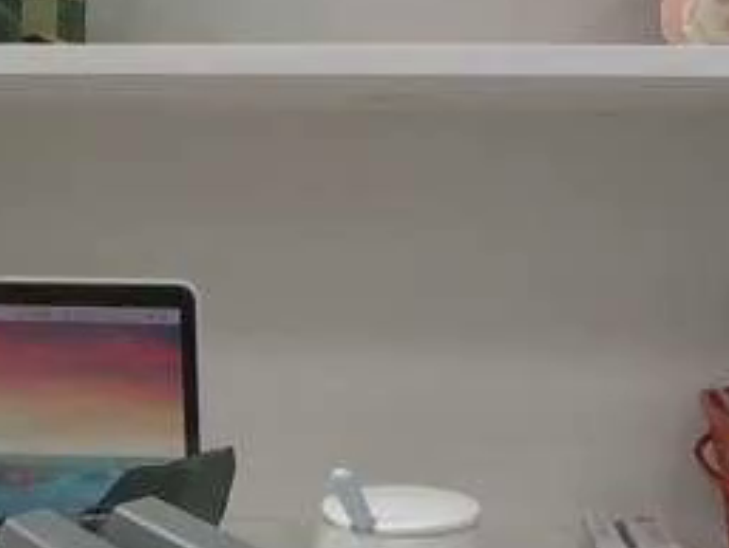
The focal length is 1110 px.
Q: What distance is the surface at column 517, row 15 from the camera at, in mm?
A: 862 mm
Q: Are the camera and the surface at column 293, row 256 separated by more than 400 mm? Yes or no?
A: yes
Q: How far does the camera sit from the surface at column 287, row 9, in mm?
A: 888 mm
Q: What is the true 3D distance from the surface at column 287, row 9 to the surface at column 293, row 256, in mm?
A: 198 mm
Q: Camera distance of the surface at column 628, row 9, in mm?
A: 850 mm
Q: How far away does the surface at column 191, row 188 sit from the point where this was shot, in mm?
A: 905 mm
